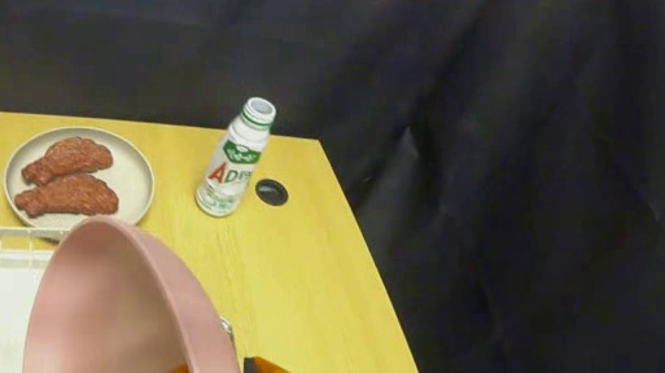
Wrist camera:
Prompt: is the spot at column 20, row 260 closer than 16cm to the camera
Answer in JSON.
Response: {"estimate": false}

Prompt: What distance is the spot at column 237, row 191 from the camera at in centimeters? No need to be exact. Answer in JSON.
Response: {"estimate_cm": 54}

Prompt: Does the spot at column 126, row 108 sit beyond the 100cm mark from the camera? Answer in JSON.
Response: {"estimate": false}

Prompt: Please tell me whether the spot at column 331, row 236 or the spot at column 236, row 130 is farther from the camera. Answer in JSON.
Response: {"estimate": "spot at column 331, row 236"}

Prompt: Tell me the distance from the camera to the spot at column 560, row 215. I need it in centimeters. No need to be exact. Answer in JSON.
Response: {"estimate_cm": 70}

